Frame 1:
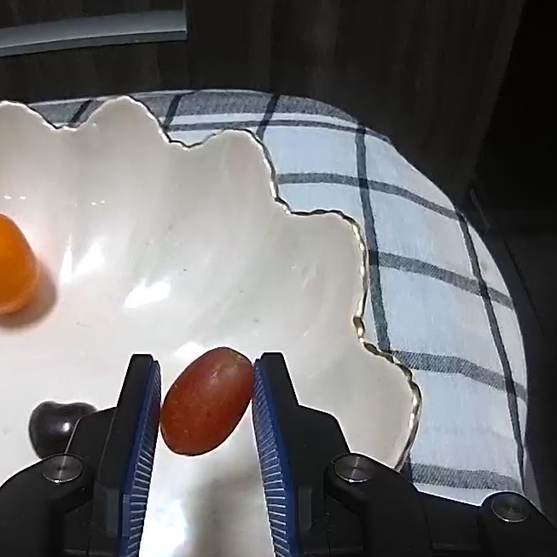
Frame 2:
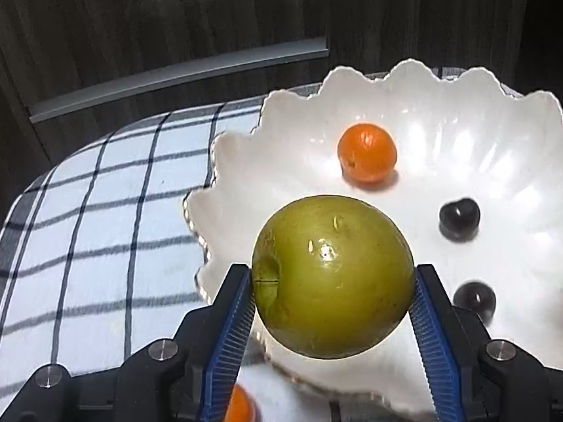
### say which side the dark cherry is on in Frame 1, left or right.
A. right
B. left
B. left

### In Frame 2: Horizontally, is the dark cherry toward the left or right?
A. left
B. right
B. right

